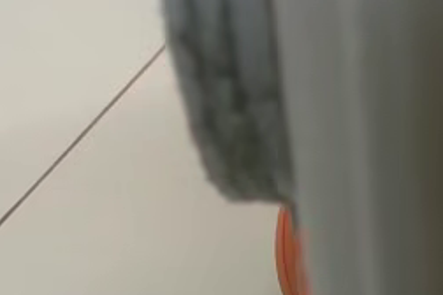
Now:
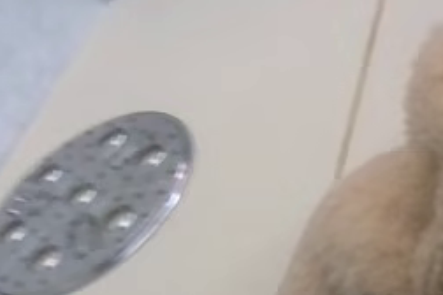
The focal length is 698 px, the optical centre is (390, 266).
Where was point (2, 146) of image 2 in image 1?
out of view
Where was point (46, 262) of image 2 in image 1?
out of view
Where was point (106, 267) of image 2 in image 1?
out of view
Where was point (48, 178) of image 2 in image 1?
out of view
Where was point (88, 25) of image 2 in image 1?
out of view
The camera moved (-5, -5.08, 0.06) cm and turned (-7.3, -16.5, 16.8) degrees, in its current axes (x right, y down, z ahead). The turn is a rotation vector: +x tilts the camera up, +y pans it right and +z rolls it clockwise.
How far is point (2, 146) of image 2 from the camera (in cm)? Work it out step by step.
Same point in image 1: out of view, so can't triangulate
Depth ≈ 65.6 cm
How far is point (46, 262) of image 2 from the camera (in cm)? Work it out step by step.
Same point in image 1: out of view, so can't triangulate
Depth ≈ 50.8 cm
